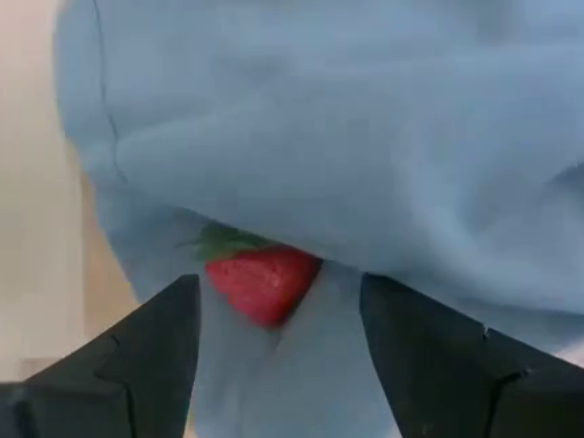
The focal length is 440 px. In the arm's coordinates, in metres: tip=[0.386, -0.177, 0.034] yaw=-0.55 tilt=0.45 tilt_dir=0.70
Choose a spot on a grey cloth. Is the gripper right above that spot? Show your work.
Grey cloth: pixel (396, 115)
Spot straight below the gripper: (277, 287)
Error right in the image ≈ 0.020 m
Error up in the image ≈ 0.038 m
Image right, in the arm's axes = (cos(yaw), sin(yaw)) = (cos(-0.55), sin(-0.55)) = (0.853, -0.523)
Image up, in the arm's axes = (-sin(yaw), cos(yaw)) = (0.523, 0.853)
Move = error right * image right + error up * image up = 0.020 * (0.853, -0.523) + 0.038 * (0.523, 0.853) = (0.037, 0.022) m
Target = tip + move = (0.386, -0.177) + (0.037, 0.022) = (0.423, -0.155) m
Length of the move = sqrt(0.037^2 + 0.022^2) = 0.043 m
Lined up (within 0.02 m)? 0.043 >= 0.02, so no
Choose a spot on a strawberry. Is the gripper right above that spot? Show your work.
Strawberry: pixel (260, 271)
Spot straight below the gripper: (277, 287)
Error right in the image ≈ -0.003 m
Error up in the image ≈ 0.004 m
Image right, in the arm's axes = (cos(yaw), sin(yaw)) = (cos(-0.55), sin(-0.55)) = (0.853, -0.523)
Image up, in the arm's axes = (-sin(yaw), cos(yaw)) = (0.523, 0.853)
Move = error right * image right + error up * image up = -0.003 * (0.853, -0.523) + 0.004 * (0.523, 0.853) = (0.000, 0.005) m
Target = tip + move = (0.386, -0.177) + (0.000, 0.005) = (0.386, -0.172) m
Length of the move = sqrt(0.000^2 + 0.005^2) = 0.005 m
Lined up (within 0.02 m)? 0.005 < 0.02, so yes
